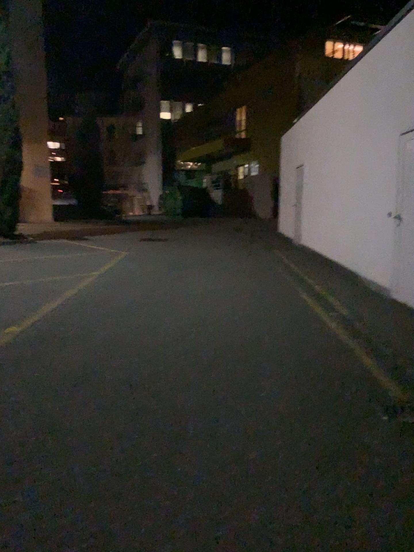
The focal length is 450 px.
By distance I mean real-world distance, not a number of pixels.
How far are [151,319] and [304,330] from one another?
1647 millimetres

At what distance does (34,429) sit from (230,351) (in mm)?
1881

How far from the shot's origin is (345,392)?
332 cm

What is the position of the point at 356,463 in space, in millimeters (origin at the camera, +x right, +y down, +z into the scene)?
(801, 1036, 2430)

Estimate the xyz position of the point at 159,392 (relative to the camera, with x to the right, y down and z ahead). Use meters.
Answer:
(-0.33, 0.86, 3.20)

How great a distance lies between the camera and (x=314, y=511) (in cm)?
205

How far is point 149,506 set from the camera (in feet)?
6.72

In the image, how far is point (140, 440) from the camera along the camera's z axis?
2586mm

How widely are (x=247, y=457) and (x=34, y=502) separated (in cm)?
108

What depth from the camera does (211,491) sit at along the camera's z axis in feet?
7.11

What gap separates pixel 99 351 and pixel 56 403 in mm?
988

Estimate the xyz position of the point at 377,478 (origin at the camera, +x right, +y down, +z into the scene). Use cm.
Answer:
(86, 105, 229)

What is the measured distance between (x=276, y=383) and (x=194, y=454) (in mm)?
1153

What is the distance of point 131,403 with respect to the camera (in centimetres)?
303

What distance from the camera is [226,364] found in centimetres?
378

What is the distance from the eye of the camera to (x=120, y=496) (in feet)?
6.95

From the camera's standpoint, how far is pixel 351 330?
4703mm
